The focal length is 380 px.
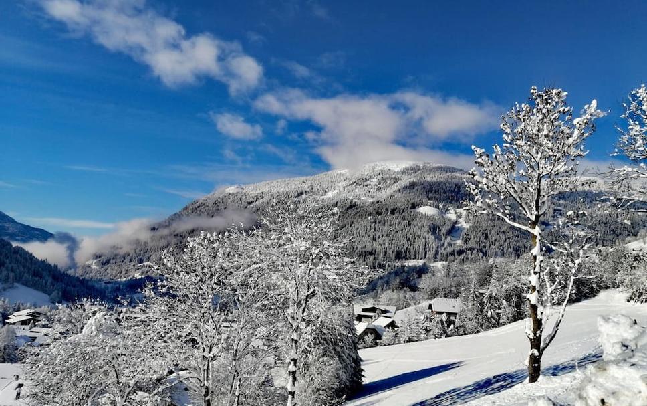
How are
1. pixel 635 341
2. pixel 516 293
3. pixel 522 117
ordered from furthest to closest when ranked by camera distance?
pixel 516 293, pixel 522 117, pixel 635 341

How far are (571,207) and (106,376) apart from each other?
92.2ft

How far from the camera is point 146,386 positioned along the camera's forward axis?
2683 centimetres

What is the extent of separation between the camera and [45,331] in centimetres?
2914

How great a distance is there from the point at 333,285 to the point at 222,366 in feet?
29.5

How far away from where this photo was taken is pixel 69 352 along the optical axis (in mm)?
25281

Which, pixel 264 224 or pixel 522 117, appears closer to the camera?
pixel 522 117

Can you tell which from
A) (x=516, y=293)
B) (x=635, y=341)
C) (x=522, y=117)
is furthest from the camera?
(x=516, y=293)

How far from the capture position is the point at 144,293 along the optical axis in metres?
17.6

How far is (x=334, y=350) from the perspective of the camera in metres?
32.5

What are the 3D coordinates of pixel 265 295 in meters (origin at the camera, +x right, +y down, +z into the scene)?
(-2.68, 4.22, 17.55)

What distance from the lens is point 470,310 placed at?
7094cm

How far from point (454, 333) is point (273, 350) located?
65571mm

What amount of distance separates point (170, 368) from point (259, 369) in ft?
13.2

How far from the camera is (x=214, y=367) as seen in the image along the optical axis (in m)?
21.0

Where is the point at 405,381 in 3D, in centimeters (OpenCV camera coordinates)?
(730, 1592, 3419)

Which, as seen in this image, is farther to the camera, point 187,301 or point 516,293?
point 516,293

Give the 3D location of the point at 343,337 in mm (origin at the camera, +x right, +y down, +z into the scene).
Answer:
(1719, 11326, 32312)

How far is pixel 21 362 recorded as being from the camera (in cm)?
3519

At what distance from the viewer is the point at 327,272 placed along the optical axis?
16.4m

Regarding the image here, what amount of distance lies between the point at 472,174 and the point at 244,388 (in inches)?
594

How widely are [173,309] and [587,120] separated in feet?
58.6
